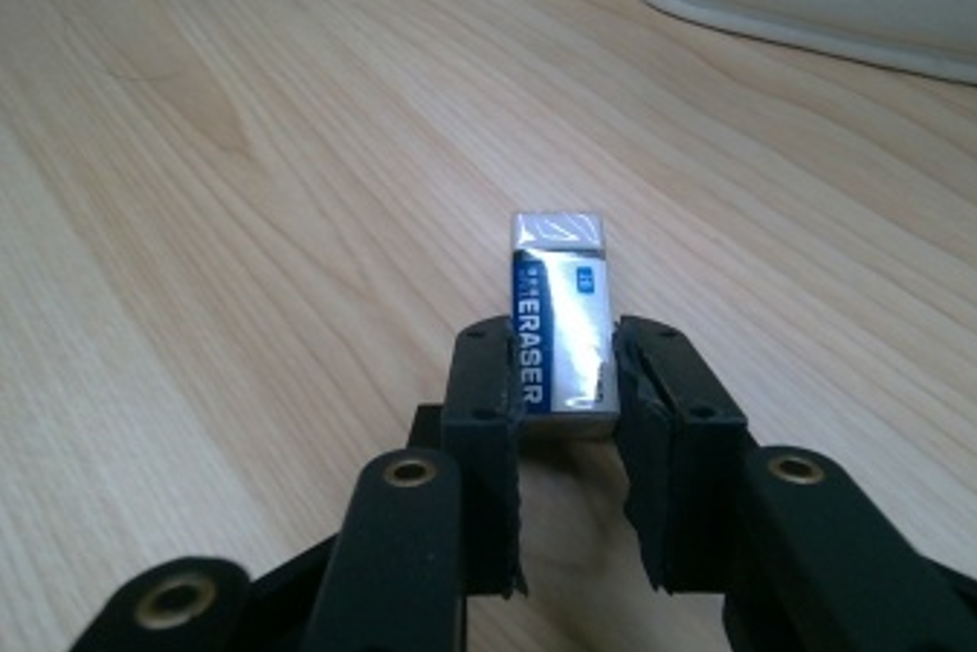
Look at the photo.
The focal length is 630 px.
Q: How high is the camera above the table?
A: It's 10.5 centimetres up.
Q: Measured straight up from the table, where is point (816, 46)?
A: It's 0.0 centimetres up.
